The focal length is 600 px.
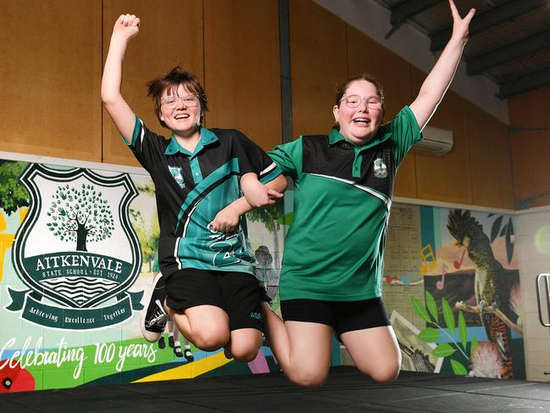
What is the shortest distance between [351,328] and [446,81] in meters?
1.04

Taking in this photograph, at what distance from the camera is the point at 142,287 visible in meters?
5.32

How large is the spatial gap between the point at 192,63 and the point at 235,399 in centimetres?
337

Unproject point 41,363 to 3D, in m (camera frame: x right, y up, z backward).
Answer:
(-1.85, -1.24, -4.72)

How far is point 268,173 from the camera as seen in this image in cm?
227

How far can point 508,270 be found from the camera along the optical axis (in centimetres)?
856

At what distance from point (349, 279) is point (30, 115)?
3724 mm

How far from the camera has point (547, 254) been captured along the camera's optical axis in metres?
8.45

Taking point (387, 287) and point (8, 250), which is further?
point (387, 287)

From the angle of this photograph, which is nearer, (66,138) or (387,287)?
(66,138)

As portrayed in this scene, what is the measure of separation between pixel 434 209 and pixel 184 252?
6177mm

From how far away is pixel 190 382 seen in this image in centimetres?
507

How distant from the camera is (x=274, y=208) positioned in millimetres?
6289

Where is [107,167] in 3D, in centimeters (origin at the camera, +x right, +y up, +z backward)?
(-148, 34, -529)

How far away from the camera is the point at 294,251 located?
92.1 inches

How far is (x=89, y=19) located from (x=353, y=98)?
384 centimetres

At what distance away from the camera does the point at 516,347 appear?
8367mm

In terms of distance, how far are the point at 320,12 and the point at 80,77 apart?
313 centimetres

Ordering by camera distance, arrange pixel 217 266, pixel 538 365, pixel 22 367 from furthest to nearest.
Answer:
1. pixel 538 365
2. pixel 22 367
3. pixel 217 266

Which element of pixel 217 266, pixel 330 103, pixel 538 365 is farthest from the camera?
pixel 538 365

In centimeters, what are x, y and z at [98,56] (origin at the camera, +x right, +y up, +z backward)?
(-159, 135, -539)

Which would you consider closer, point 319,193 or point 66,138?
point 319,193

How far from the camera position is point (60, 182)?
5004 mm
